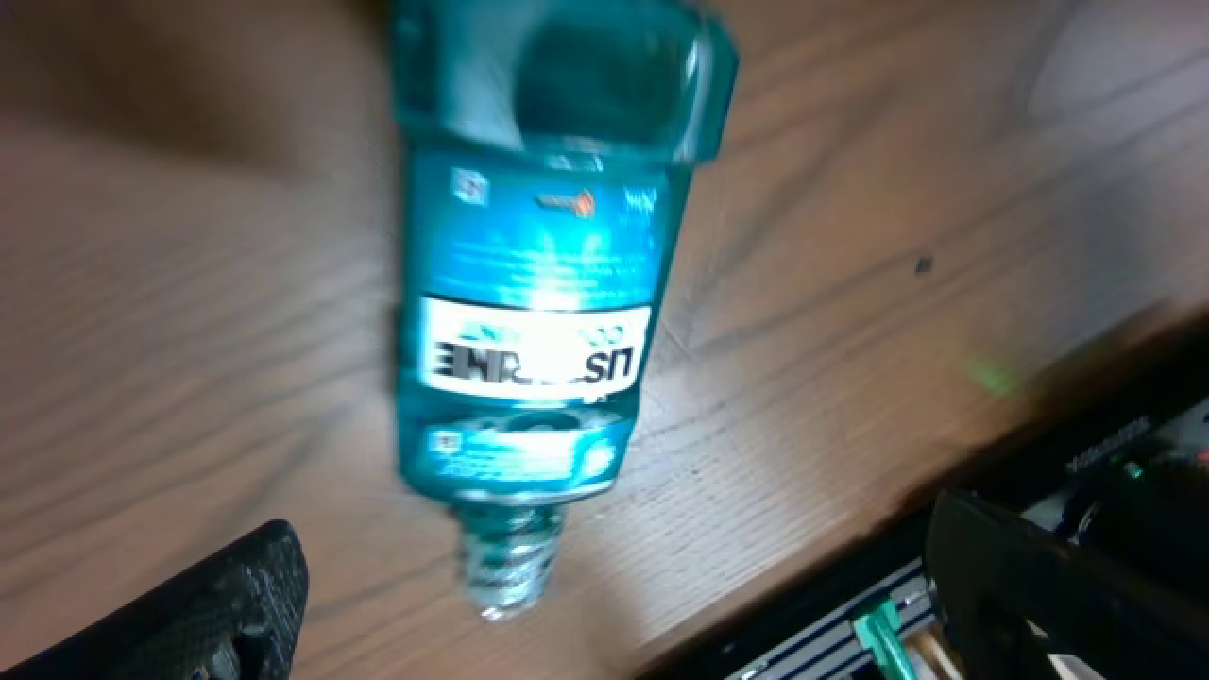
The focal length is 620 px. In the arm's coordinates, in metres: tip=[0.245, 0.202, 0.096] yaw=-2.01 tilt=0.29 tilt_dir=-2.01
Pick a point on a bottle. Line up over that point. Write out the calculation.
Bottle: pixel (539, 323)
Going straight down, the gripper lands at: (521, 363)
Offset right in the picture ≈ 0.005 m
Offset up in the picture ≈ 0.011 m
Picture right, in the arm's axes = (cos(yaw), sin(yaw)) = (cos(-2.01), sin(-2.01)) = (-0.425, -0.905)
Picture up, in the arm's axes = (-sin(yaw), cos(yaw)) = (0.905, -0.425)
Move = offset right × picture right + offset up × picture up = 0.005 × (-0.425, -0.905) + 0.011 × (0.905, -0.425) = (0.008, -0.009) m
Target = tip + move = (0.245, 0.202) + (0.008, -0.009) = (0.253, 0.193) m
Distance to move = √(0.008² + (-0.009)²) = 0.012 m
Lined up already (within 0.02 m)? 0.012 < 0.02, so yes
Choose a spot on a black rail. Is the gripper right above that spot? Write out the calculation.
Black rail: pixel (1058, 471)
Going straight down, the gripper lands at: (521, 363)
Offset right in the picture ≈ 0.255 m
Offset up in the picture ≈ -0.103 m
Picture right, in the arm's axes = (cos(yaw), sin(yaw)) = (cos(-2.01), sin(-2.01)) = (-0.425, -0.905)
Picture up, in the arm's axes = (-sin(yaw), cos(yaw)) = (0.905, -0.425)
Move = offset right × picture right + offset up × picture up = 0.255 × (-0.425, -0.905) + (-0.103) × (0.905, -0.425) = (-0.202, -0.187) m
Target = tip + move = (0.245, 0.202) + (-0.202, -0.187) = (0.043, 0.015) m
Distance to move = √((-0.202)² + (-0.187)²) = 0.275 m
Lined up (within 0.02 m)? 0.275 ≥ 0.02, so no
